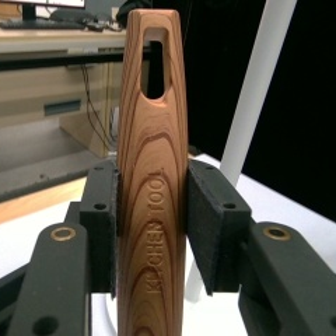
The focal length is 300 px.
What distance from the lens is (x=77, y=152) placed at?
1902 millimetres

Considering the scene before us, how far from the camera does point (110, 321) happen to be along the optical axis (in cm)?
33.2

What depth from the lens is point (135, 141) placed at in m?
0.091

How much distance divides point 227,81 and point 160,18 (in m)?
1.285

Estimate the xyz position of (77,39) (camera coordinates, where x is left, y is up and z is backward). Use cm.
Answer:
(43.2, 61.5, -140.5)

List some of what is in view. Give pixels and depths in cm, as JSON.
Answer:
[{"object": "thin pole", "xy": [255, 90], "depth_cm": 24.3}, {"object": "wooden handle", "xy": [153, 182], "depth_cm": 9.3}]

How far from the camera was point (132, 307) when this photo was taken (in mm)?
95

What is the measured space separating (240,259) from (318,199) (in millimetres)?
1315

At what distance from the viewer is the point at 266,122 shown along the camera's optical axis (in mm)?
1342

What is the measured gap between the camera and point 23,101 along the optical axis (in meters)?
1.383

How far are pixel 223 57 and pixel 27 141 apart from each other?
133.3 centimetres

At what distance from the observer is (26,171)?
5.300 ft

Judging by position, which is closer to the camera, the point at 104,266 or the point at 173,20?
the point at 104,266

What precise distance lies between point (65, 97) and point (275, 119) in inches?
39.58

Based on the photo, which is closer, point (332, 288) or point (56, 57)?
point (332, 288)

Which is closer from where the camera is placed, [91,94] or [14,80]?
[14,80]

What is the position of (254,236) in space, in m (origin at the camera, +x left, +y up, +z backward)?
(-0.019, -0.015, -0.073)

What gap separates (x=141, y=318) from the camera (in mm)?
96
